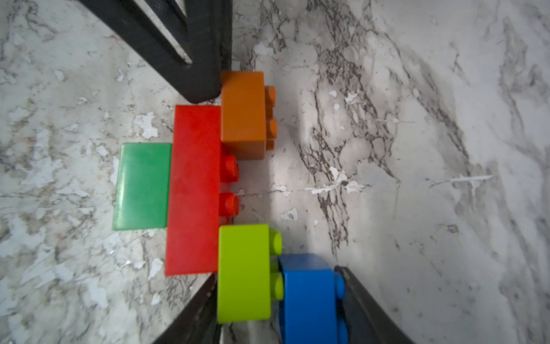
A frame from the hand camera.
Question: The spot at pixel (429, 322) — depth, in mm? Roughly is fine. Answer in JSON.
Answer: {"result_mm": 104}

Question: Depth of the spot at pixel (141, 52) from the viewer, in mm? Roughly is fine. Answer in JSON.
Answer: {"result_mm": 72}

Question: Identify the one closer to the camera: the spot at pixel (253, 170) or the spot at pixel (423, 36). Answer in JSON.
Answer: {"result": "spot at pixel (253, 170)"}

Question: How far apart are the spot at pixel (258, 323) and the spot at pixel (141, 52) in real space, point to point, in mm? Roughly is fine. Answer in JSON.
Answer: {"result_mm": 124}

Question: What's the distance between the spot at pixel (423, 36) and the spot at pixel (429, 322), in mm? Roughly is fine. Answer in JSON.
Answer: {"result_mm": 175}

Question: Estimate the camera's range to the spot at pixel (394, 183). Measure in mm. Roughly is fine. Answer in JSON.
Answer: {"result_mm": 118}

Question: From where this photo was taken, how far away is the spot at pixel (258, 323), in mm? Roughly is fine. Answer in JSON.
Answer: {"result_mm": 97}

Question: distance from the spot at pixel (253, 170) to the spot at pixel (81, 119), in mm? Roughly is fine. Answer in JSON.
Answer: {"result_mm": 100}

